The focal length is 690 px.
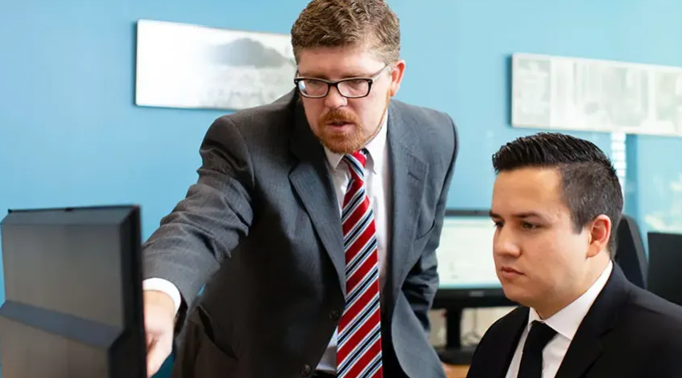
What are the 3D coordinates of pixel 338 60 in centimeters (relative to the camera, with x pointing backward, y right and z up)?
(-123, 0, 23)

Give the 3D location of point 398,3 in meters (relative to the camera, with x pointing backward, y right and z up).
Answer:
(-2.56, 0.21, 0.69)

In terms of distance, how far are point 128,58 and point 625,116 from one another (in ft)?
6.57

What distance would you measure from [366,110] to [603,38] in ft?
6.56

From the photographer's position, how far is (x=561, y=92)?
2783 mm

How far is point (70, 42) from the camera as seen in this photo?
2093 millimetres

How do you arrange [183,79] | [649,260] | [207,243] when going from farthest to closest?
[183,79], [649,260], [207,243]

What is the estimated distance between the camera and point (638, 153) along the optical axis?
117 inches

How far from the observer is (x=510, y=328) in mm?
1341

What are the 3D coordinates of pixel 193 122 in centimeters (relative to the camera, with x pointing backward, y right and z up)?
(-225, -48, 21)

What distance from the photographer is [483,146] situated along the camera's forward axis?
8.85 feet

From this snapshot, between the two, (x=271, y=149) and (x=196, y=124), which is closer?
(x=271, y=149)

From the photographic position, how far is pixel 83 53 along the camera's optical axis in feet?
6.92

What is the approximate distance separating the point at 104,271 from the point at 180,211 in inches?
21.8

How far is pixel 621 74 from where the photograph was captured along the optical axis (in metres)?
2.90

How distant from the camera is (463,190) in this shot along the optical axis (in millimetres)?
2661

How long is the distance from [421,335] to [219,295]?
431 mm

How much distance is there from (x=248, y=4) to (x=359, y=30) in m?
1.20

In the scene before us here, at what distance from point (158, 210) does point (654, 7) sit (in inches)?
88.9

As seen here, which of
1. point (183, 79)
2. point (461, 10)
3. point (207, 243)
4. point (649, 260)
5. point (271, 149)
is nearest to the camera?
point (207, 243)

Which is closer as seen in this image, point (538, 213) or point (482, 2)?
point (538, 213)

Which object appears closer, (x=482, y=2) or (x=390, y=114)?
(x=390, y=114)

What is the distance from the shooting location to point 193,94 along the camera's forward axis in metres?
2.23
